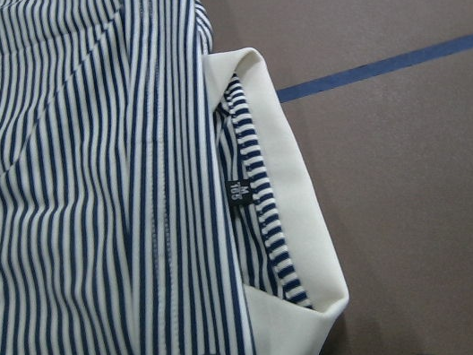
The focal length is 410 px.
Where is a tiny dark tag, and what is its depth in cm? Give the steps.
Position in the image: (238, 190)
Endpoints: (237, 180), (241, 205)
Apparent size = √((241 − 237)² + (205 − 180)²) = 25 px
Actual size ≈ 1.3 cm
Distance from the camera = focal length × actual size ÷ apparent size = 410 × 1.3 ÷ 25 = 21.3 cm
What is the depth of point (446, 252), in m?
0.197
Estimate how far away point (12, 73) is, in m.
0.295
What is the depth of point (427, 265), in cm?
19.6
